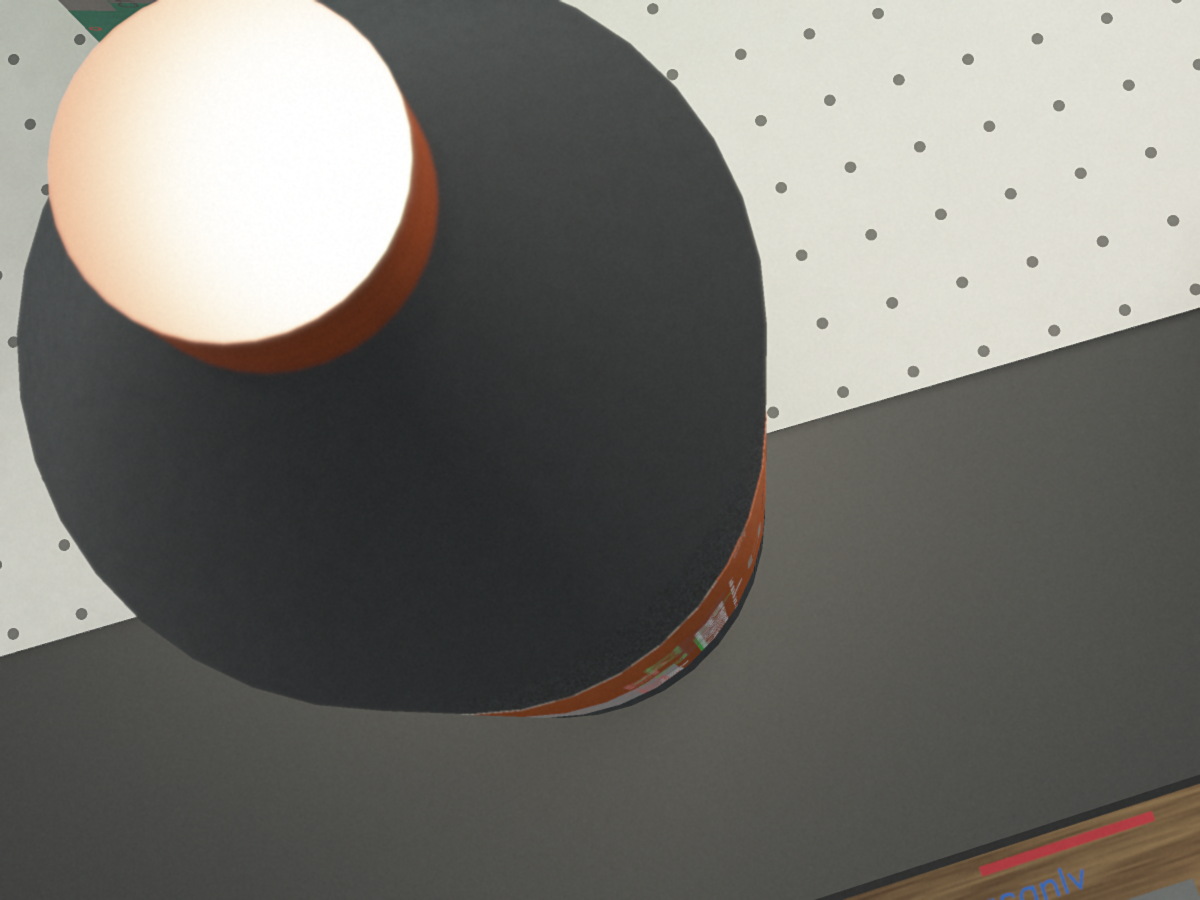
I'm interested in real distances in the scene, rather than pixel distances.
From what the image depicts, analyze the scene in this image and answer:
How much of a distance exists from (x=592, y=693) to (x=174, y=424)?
0.143m

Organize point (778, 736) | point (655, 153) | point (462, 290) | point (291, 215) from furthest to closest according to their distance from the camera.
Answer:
point (778, 736) > point (655, 153) > point (462, 290) > point (291, 215)

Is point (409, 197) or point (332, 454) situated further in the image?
point (332, 454)

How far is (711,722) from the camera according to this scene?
485 millimetres

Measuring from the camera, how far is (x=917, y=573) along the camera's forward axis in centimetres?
48.6

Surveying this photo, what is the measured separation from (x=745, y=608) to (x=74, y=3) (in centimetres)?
18.9

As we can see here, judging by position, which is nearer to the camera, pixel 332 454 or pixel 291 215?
pixel 291 215

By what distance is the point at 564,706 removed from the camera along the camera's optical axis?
36.6cm

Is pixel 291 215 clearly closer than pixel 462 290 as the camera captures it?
Yes

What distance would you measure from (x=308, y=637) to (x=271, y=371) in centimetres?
5.4

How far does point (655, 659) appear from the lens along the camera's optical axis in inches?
13.99

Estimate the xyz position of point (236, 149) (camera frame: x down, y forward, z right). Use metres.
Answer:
(-0.025, 0.183, -0.030)

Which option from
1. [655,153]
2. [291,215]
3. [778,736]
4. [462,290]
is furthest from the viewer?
[778,736]

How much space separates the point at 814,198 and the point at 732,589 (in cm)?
13.5

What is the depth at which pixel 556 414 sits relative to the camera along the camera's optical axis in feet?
0.741

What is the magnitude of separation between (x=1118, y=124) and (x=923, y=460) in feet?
0.281

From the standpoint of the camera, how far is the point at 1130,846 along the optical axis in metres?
1.308

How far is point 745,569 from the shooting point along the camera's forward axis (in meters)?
0.405

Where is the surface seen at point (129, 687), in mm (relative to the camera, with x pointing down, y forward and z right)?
(52, 495, -104)

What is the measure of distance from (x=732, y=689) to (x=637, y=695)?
50 millimetres

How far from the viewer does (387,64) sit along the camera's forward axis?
0.709ft

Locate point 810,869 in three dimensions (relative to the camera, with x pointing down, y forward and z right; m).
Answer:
(0.090, 0.480, 0.045)

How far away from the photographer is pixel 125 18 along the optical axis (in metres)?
0.419
